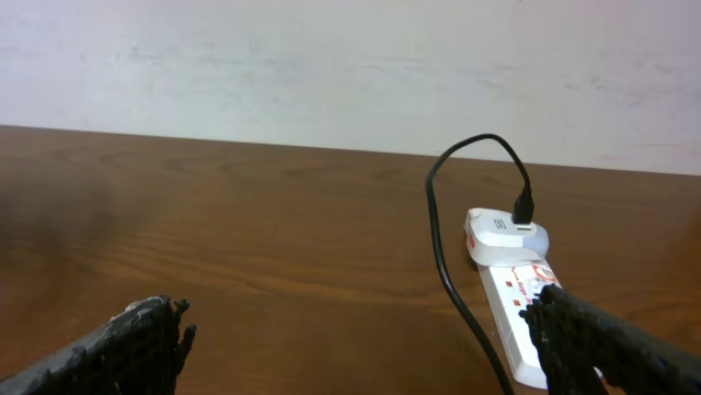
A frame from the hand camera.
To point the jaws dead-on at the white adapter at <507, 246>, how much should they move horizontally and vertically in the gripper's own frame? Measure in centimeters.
14.2 centimeters to the right, 10.2 centimeters down.
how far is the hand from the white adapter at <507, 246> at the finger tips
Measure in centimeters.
About 26.5 centimeters.
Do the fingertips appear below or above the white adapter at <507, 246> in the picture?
Below.
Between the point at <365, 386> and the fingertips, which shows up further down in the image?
The point at <365, 386>.
